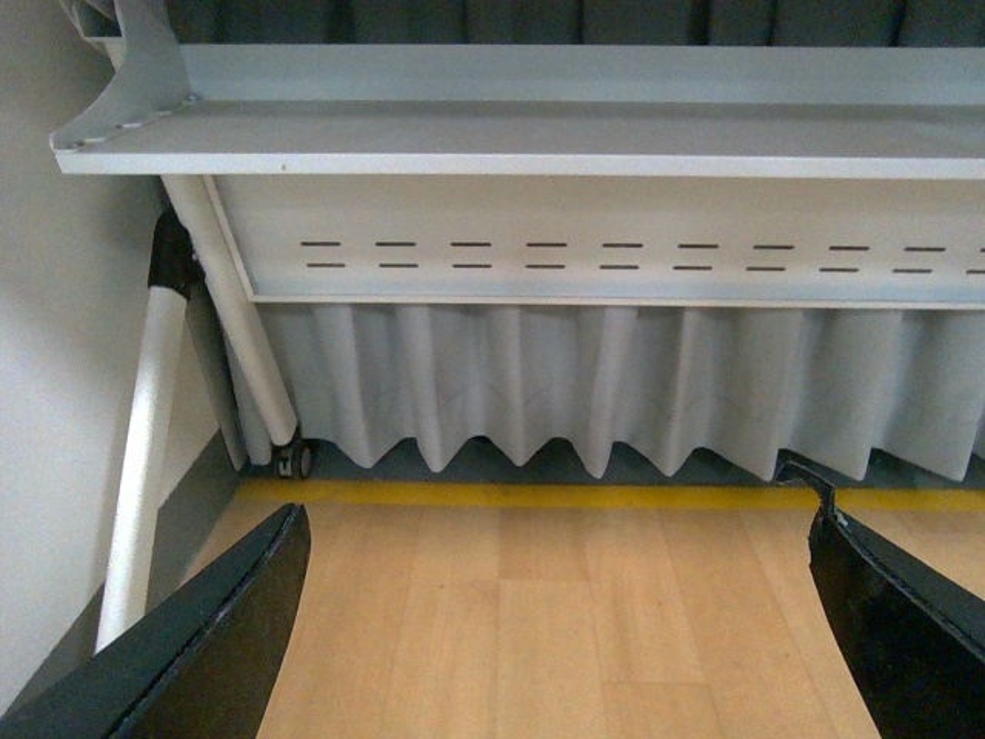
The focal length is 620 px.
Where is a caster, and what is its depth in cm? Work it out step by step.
Pixel: (296, 458)
Edges: (295, 439), (295, 479)
Size in pixels = 479 − 439 = 40 px
Physical size ≈ 6.1 cm
Distance from the camera = focal length × physical size ÷ size in pixels = 620 × 6.1 ÷ 40 = 94.5 cm
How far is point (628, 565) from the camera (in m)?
0.804
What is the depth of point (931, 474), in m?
0.898
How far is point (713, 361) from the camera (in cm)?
84.9
